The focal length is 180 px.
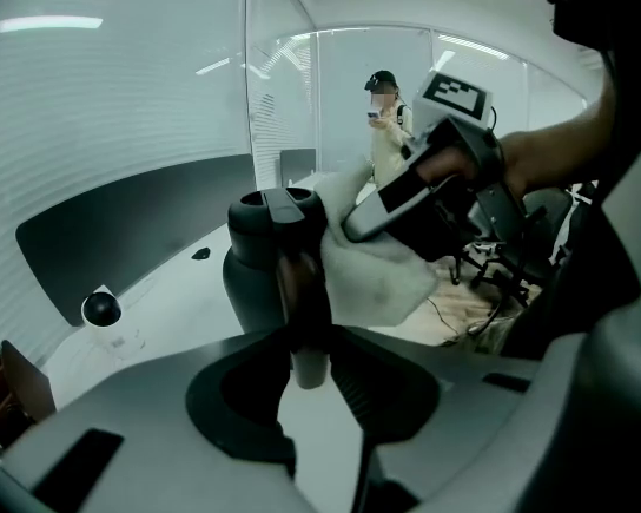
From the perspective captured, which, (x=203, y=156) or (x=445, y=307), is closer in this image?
(x=203, y=156)

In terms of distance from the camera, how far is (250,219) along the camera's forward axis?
130 mm

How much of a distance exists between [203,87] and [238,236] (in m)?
0.687

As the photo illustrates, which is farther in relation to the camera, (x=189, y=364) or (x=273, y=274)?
(x=273, y=274)

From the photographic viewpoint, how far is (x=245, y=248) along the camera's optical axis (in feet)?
0.460

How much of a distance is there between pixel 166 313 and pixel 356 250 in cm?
38.4

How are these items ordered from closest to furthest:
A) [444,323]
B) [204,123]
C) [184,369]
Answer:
[184,369] → [204,123] → [444,323]

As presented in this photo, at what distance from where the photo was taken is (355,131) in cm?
156.0

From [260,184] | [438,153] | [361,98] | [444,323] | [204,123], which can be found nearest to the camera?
[438,153]

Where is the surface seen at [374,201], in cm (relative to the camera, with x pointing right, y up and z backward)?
(4.3, 4.3, -13.3)

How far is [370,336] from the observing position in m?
0.083

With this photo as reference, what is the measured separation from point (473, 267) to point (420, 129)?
2190 millimetres

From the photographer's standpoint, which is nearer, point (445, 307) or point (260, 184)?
point (260, 184)

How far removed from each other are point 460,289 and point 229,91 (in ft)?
6.825

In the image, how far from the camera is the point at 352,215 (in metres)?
0.144

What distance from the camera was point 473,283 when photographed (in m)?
1.435

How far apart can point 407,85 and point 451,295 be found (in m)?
2.065

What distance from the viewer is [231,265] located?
159 millimetres

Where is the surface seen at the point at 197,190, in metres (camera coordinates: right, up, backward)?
(-0.397, 0.209, -0.474)

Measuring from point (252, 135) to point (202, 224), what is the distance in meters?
0.507

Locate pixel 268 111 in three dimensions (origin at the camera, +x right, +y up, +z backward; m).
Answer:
(-0.277, 0.786, -0.762)

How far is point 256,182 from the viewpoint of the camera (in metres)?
0.795

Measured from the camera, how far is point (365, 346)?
76 mm
